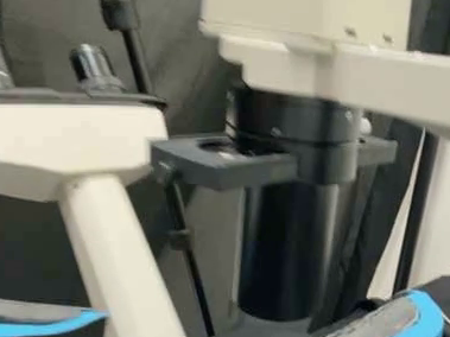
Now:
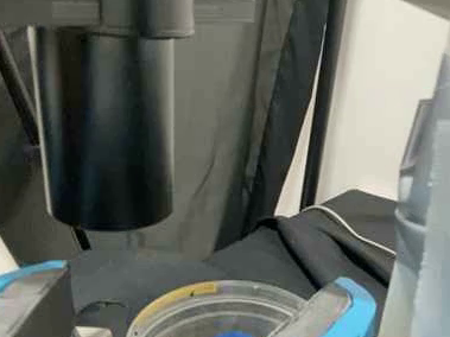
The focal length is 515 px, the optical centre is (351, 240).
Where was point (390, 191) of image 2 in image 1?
out of view
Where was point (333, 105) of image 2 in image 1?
[431, 194]
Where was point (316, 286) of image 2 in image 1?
out of view
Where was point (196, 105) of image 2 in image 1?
hidden
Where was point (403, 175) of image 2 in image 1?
out of view
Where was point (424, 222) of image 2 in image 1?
out of view
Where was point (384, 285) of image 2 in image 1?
out of view
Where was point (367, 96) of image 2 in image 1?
out of view
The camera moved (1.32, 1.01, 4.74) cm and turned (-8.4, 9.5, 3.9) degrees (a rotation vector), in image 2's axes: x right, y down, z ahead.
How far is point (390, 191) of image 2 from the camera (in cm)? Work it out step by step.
Match in image 1: out of view, so can't triangulate
Depth by eye ≈ 107.6 cm
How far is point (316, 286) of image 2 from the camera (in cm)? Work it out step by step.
Match in image 1: out of view, so can't triangulate
Depth by eye ≈ 74.3 cm
